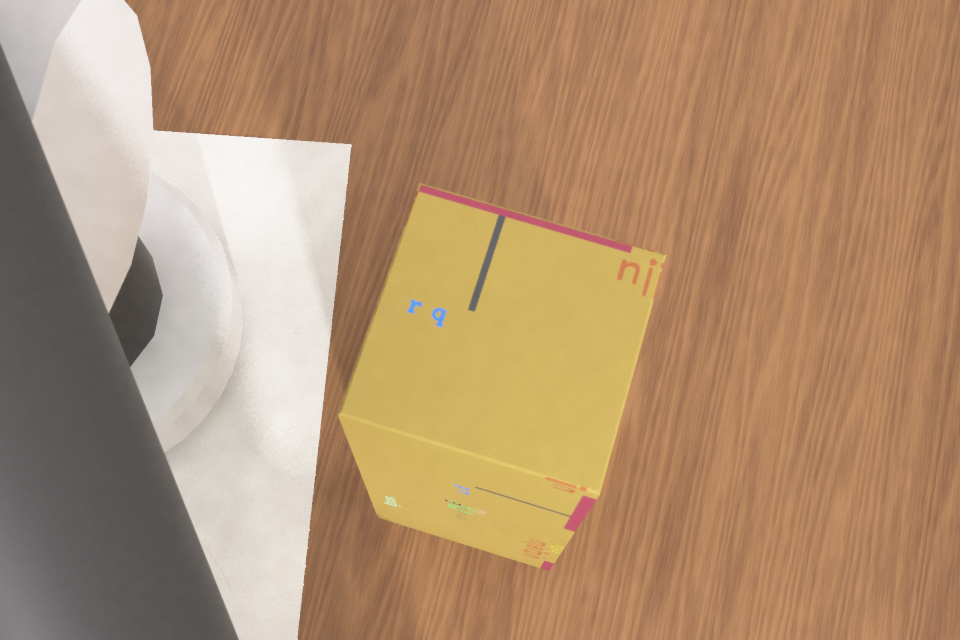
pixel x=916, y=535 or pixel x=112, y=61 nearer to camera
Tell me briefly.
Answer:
Looks like pixel x=112, y=61.
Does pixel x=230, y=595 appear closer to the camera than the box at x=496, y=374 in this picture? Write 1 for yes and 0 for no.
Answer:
0
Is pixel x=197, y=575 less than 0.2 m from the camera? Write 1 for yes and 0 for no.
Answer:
0
